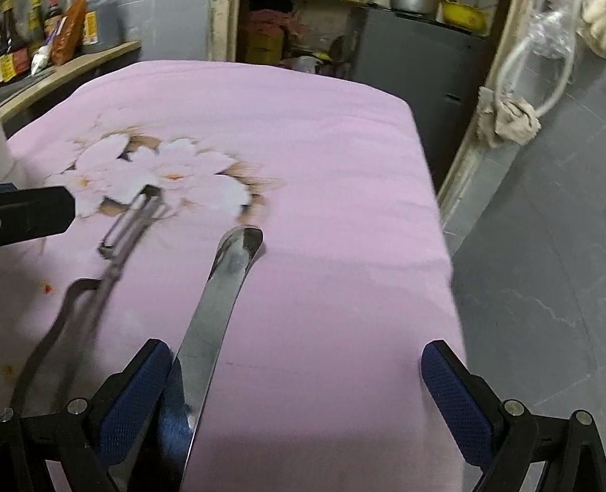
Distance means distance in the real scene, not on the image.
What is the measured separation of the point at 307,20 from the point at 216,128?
180.9 cm

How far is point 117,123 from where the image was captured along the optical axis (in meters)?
0.226

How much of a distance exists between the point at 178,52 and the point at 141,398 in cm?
79.9

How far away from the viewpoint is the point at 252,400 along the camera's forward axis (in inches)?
3.89

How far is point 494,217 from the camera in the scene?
737 millimetres

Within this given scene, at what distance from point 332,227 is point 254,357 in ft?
0.298

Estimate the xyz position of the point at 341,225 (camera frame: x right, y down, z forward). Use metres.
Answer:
(0.023, -0.012, 0.176)

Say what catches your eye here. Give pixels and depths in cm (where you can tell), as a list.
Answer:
- grey floor [583,221]
- peeler [116,251]: 13.1 cm
- spoon [219,299]: 12.5 cm

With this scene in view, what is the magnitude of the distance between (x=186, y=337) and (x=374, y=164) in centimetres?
18.9

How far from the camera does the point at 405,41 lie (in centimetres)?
79.3

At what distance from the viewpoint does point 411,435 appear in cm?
9.6

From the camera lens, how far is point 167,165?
0.193m

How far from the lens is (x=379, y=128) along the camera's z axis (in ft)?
0.926

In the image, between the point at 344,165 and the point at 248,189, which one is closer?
the point at 248,189

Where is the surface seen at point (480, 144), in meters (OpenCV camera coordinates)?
(0.474, -0.273, 0.663)

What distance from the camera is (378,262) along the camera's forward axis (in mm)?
159

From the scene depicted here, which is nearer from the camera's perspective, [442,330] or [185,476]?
[185,476]

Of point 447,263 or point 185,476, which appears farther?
point 447,263
